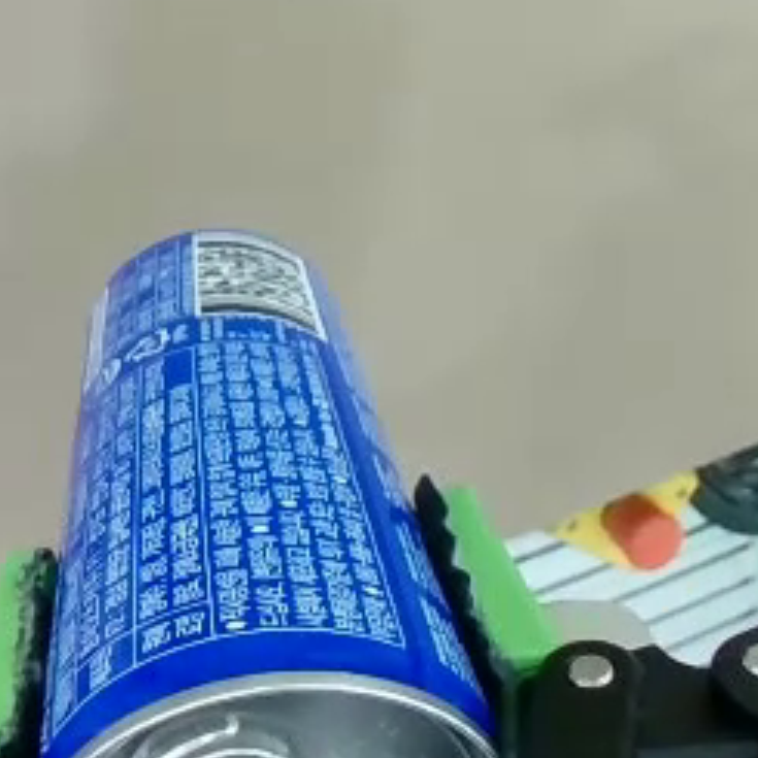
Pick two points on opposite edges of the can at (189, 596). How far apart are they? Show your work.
True size ≈ 4.4 cm
Edge pixels: (53, 614), (434, 565)
Apparent size = √((434 - 53)² + (614 - 565)²) = 384 px
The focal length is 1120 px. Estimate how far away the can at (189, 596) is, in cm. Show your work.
Distance = focal length × true size / apparent size = 1120 × 4.4 / 384 = 12.8 cm
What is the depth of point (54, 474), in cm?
50.4
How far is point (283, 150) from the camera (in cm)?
48.4
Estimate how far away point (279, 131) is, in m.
0.482
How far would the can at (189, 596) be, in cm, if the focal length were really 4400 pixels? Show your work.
Distance = focal length × true size / apparent size = 4400 × 4.4 / 384 = 50.4 cm
